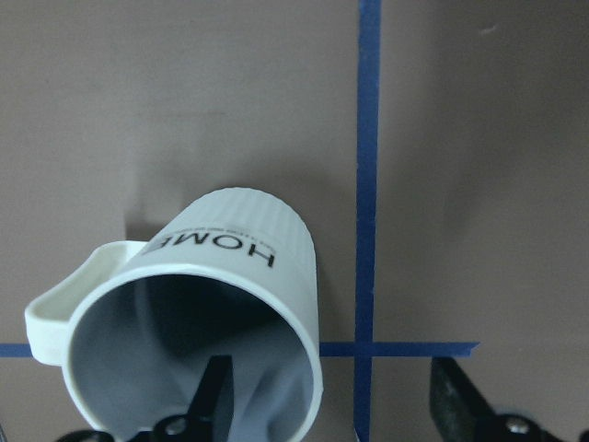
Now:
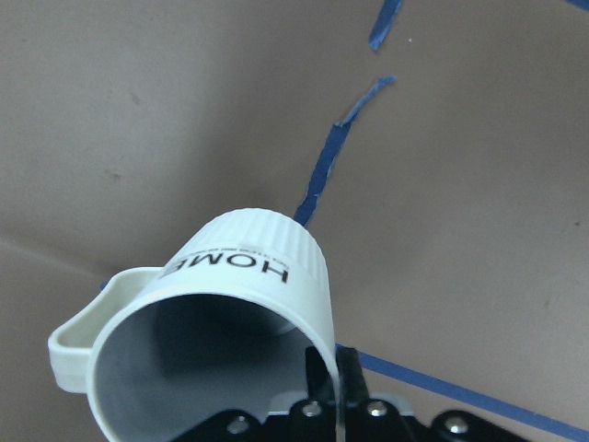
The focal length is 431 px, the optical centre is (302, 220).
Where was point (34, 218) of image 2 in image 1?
[519, 277]
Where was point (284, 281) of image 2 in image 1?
moved
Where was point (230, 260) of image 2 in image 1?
moved
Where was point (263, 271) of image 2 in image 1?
moved
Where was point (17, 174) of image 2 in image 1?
[498, 241]
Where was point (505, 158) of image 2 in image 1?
out of view
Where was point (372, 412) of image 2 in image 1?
on the gripper
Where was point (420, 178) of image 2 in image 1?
out of view
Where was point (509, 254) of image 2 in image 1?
out of view
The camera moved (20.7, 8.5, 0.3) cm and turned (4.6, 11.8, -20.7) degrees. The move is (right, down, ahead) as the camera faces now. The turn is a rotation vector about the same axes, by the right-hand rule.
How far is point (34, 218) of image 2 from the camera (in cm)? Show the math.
In image 1: (519, 277)
Lens distortion: small
With the camera's turn undone = (519, 277) rotated by (-4.6, -11.8, 20.7) degrees = (384, 361)
Shift in x = 384 - 34 = 350 px
Pixels from centre = 384 - 302 = 82 px
Depth = (focal length * move right - pixels from centre * move ahead) / shift = (431 * 20.7 - 82 * 0.3) / 350 = (8921.7 - 24.6) / 350 = 8897.1 / 350 = 25.4 cm
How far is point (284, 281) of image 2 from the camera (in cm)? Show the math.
In image 1: it moved, so can't triangulate
Depth by eye ~ 14.3 cm
